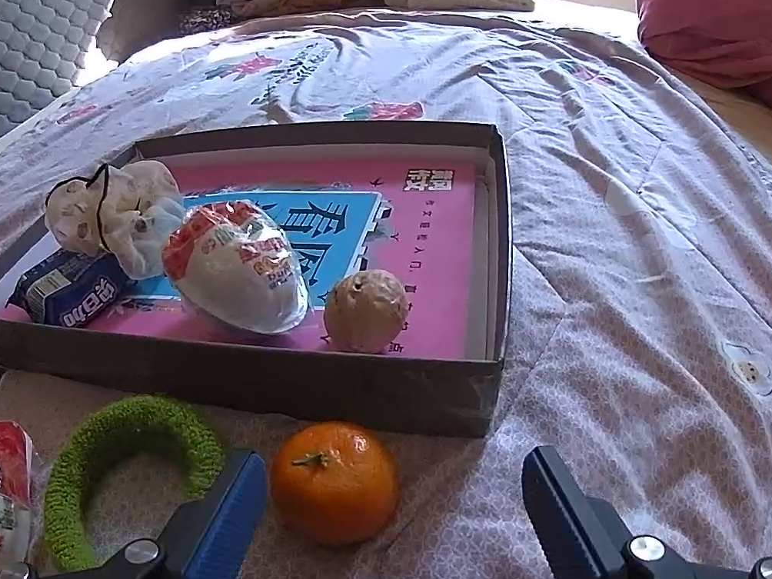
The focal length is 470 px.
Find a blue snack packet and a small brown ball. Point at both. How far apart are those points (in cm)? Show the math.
Blue snack packet: pixel (66, 289), depth ≈ 19.7 cm
Small brown ball: pixel (365, 306), depth ≈ 16.8 cm
Difference in the image plane ≈ 15.7 cm
Depth difference = 19.7 − 16.8 = 2.9 cm
Distance = √(difference in the image plane² + depth difference²) = √(15.7² + 2.9²) = 16.0 cm
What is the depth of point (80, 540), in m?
0.116
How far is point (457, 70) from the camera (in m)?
0.486
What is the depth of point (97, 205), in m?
0.199
